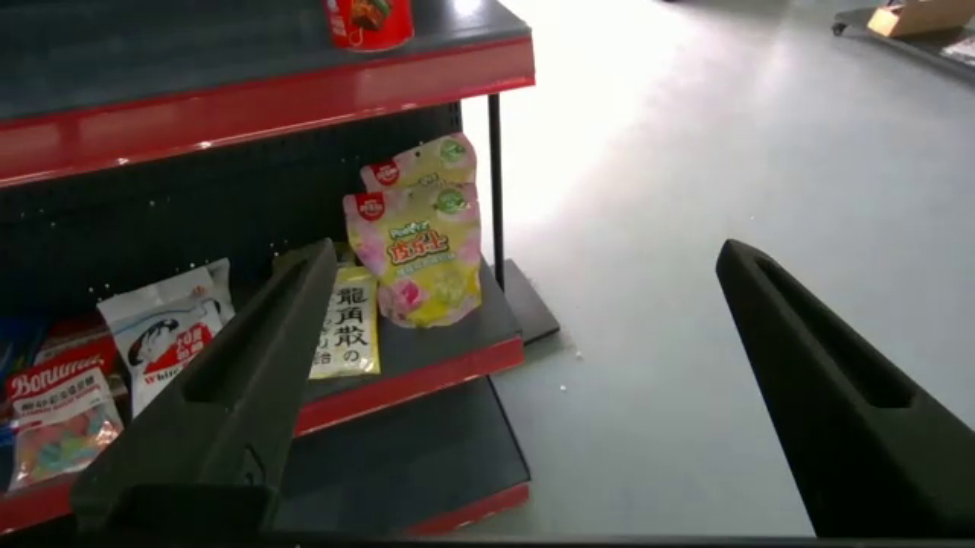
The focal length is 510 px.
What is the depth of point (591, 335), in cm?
136.8
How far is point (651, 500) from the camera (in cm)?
108.0
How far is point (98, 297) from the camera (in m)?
0.766
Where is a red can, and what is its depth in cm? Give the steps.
Pixel: (357, 25)
Edge pixels: (331, 25), (412, 25)
Span in the image = 412 - 331 = 81 px
Physical span ≈ 6.0 cm
Depth = focal length · physical span / span in the image = 510 · 6.0 / 81 = 37.8 cm
